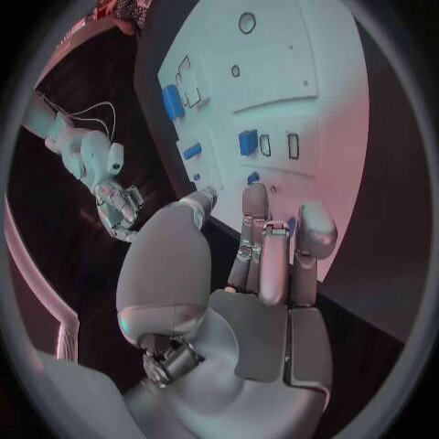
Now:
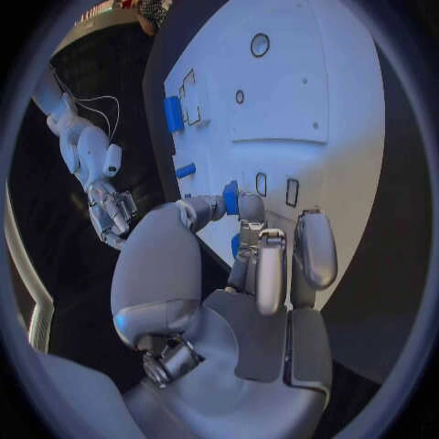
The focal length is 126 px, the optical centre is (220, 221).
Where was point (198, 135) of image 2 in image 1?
[200, 115]
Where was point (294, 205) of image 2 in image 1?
[296, 157]
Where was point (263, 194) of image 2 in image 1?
[268, 154]
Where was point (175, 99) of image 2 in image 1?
[172, 87]
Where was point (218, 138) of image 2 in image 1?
[219, 113]
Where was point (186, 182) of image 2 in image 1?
[193, 162]
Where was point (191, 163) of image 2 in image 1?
[196, 143]
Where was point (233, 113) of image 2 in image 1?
[231, 87]
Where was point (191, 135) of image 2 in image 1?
[193, 117]
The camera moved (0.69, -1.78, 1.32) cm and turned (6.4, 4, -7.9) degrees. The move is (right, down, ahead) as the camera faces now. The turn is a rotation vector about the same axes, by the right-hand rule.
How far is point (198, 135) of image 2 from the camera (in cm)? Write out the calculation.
In image 1: (200, 115)
Lens distortion: too large to triangulate
Depth by eye: about 20.6 cm
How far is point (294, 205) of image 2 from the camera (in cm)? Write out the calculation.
In image 1: (296, 157)
Lens distortion: too large to triangulate
Depth by eye: about 11.4 cm
